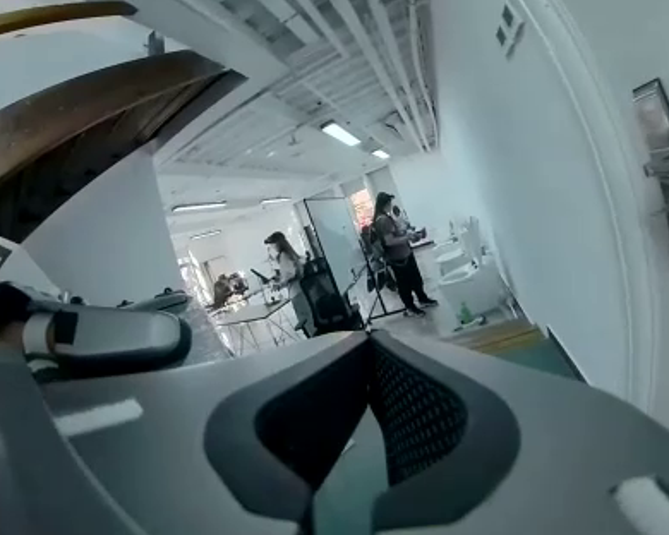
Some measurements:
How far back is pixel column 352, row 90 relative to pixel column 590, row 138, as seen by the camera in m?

2.00

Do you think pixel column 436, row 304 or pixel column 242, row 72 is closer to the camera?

pixel column 242, row 72

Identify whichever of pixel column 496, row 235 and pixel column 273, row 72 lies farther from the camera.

pixel column 496, row 235

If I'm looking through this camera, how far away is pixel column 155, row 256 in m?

2.07

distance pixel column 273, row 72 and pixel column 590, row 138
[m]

1.93

